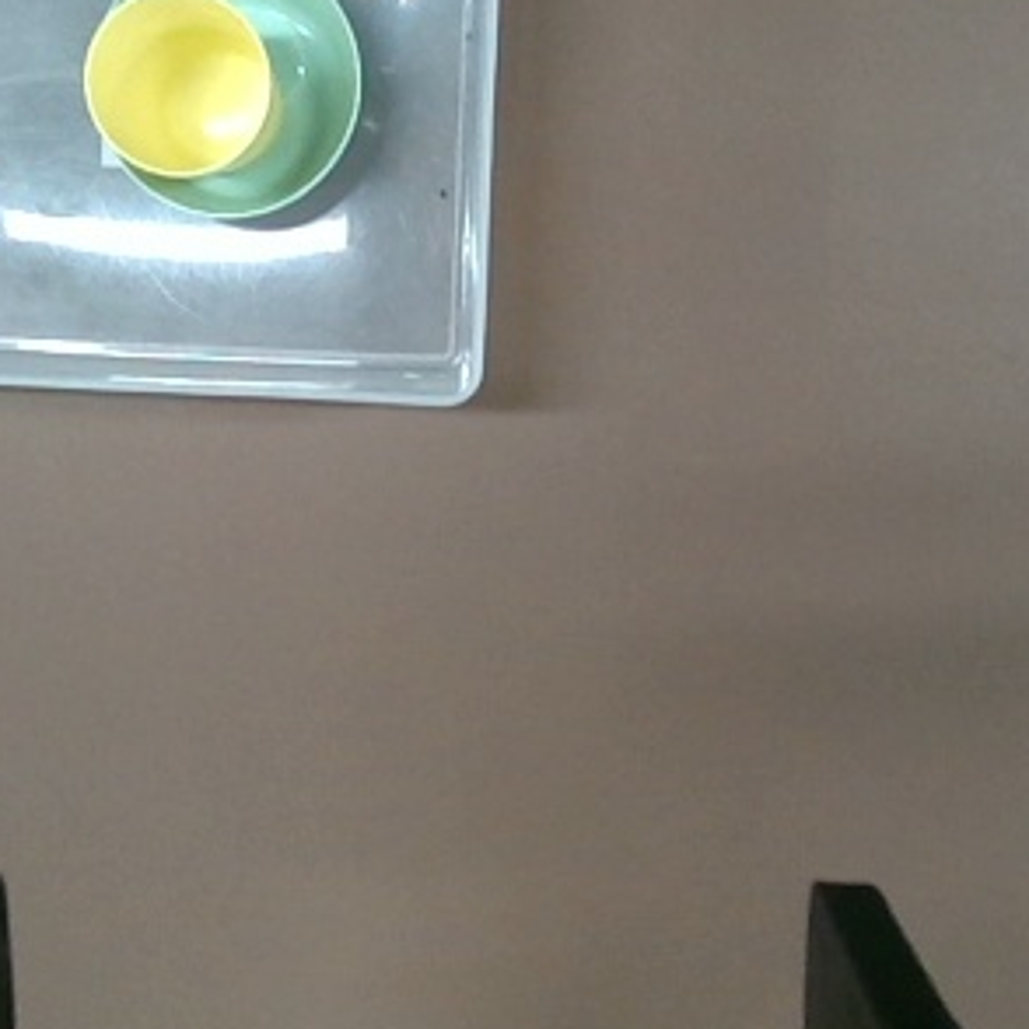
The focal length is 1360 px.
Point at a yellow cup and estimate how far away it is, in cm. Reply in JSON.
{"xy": [183, 106], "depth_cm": 57.3}
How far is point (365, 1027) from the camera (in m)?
0.682
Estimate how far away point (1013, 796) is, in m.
0.667
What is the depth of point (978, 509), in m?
0.654
